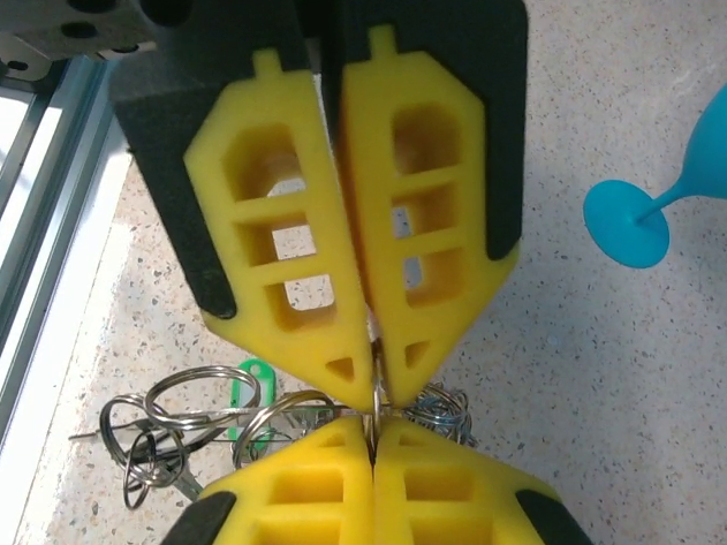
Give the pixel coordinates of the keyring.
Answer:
[375,396]

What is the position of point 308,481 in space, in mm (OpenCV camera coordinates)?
(-9, 33, 71)

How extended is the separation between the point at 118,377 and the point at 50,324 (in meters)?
0.047

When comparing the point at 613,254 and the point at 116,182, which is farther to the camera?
the point at 613,254

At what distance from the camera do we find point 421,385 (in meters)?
0.085

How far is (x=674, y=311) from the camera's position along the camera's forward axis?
1.062 ft

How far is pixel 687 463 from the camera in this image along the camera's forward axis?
28.3cm

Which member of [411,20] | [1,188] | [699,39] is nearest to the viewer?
[411,20]

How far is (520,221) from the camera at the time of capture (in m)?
0.074

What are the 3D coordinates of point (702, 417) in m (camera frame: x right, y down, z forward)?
(0.228, 0.098, 0.298)

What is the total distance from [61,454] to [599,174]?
1.301 feet

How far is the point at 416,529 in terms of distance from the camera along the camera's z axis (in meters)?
0.057

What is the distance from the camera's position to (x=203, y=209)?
0.215 ft

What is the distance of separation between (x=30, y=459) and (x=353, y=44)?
248 mm

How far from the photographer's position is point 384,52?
0.202ft

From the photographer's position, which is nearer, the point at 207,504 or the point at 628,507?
the point at 207,504

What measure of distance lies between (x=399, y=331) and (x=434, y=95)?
0.126ft

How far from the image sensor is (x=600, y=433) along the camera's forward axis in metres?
0.278
